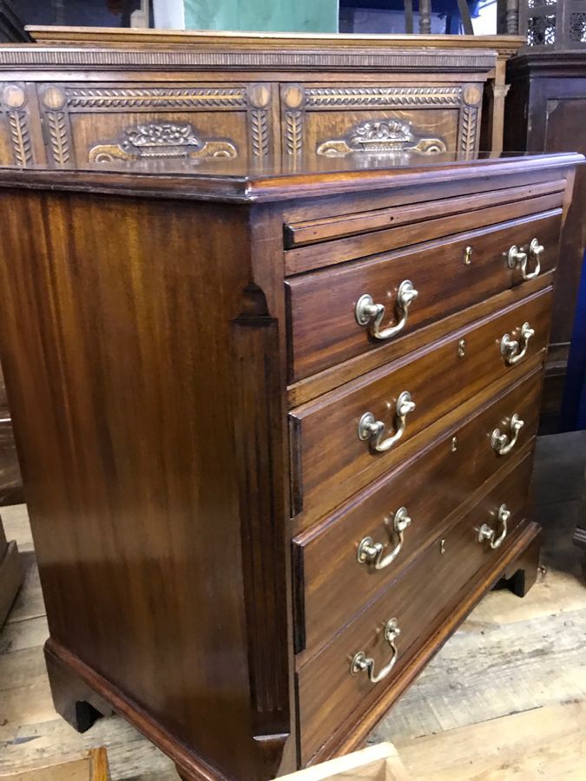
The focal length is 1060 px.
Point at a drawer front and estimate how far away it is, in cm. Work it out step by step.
Pixel: (410, 615)
Endpoints: (300, 738), (530, 459)
Apparent size = √((530 − 300)² + (738 − 459)²) = 362 px
True size ≈ 52.0 cm
Distance = focal length × true size / apparent size = 1060 × 52.0 / 362 = 152.3 cm
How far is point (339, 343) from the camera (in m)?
1.246
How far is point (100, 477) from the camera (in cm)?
141.0
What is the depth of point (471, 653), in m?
1.785
